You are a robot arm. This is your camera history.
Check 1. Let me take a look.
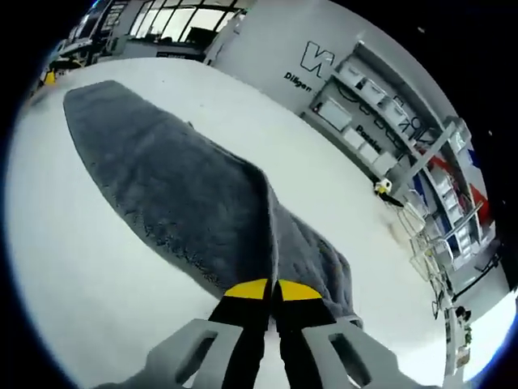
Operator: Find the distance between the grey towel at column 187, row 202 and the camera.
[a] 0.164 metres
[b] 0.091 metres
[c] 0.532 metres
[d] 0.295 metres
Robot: [a]
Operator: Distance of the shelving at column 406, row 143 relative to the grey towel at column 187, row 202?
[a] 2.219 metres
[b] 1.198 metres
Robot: [a]
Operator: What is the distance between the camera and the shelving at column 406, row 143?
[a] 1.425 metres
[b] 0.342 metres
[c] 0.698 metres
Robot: [a]
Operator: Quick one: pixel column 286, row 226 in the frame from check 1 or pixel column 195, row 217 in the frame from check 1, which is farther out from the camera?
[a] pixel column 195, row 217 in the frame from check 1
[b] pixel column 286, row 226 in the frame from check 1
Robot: [b]
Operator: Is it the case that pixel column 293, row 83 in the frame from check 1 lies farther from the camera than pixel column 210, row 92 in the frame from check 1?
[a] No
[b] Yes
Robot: [b]
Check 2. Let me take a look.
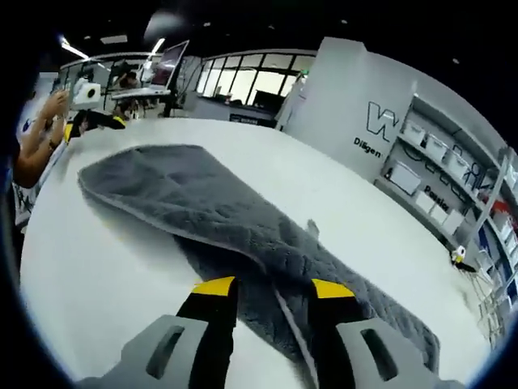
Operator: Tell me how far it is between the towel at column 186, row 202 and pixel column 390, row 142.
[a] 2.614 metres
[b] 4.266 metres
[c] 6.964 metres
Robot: [a]
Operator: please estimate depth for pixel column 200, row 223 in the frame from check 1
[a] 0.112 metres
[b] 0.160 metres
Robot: [b]
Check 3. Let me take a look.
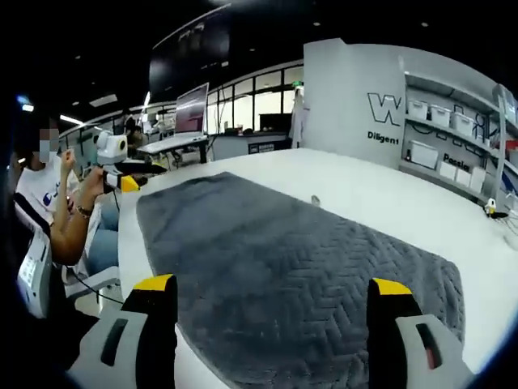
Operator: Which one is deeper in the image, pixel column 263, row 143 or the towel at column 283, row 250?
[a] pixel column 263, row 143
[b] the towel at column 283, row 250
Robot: [a]
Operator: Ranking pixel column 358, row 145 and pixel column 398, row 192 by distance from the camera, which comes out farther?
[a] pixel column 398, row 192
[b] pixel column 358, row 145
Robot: [b]
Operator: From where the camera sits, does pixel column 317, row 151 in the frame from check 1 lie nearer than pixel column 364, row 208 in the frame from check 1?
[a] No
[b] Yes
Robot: [a]
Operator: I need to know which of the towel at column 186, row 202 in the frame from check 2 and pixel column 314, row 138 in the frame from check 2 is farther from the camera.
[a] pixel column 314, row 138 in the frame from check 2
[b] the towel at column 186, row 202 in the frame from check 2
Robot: [a]
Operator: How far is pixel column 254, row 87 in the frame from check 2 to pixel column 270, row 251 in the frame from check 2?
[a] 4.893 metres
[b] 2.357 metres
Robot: [a]
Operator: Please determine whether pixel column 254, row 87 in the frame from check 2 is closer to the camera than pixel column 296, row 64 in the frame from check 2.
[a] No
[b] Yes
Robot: [a]
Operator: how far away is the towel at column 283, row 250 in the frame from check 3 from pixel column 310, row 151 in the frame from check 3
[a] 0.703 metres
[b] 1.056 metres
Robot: [b]
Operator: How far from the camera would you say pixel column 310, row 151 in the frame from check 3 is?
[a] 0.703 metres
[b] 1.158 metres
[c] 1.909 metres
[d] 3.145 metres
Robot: [b]
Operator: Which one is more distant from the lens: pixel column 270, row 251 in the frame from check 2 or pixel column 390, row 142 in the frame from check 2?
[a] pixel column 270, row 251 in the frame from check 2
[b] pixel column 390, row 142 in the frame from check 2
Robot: [b]
